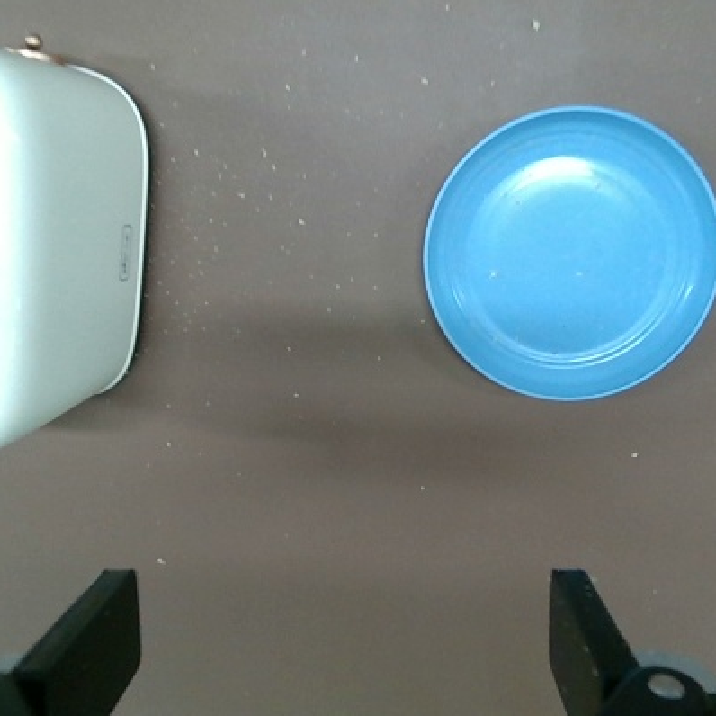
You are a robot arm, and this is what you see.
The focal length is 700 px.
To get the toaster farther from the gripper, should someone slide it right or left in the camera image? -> left
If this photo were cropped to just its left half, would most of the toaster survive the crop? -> yes
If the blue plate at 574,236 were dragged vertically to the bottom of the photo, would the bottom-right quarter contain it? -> yes
